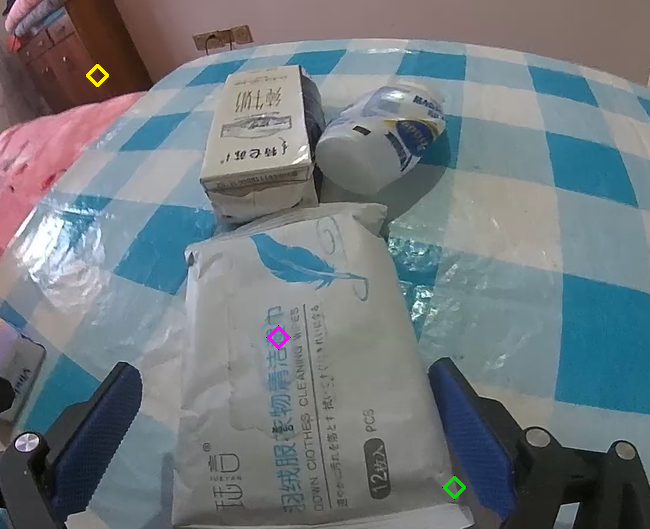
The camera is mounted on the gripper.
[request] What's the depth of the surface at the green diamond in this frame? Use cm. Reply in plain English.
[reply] The depth is 8.4 centimeters.
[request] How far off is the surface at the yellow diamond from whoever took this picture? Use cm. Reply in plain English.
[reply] I'd estimate 145.6 centimeters.
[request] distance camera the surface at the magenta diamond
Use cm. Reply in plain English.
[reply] Its depth is about 11.5 centimeters.
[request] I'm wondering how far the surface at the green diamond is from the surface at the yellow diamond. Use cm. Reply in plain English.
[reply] ~216.2 centimeters
